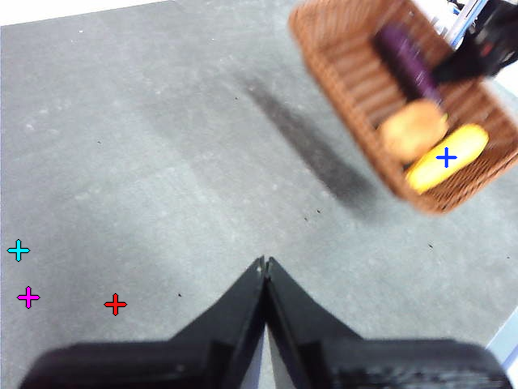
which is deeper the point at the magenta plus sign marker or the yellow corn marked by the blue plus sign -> The yellow corn marked by the blue plus sign
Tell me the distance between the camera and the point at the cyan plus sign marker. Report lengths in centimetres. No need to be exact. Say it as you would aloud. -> Thirty-nine centimetres
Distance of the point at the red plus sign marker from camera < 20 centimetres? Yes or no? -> No
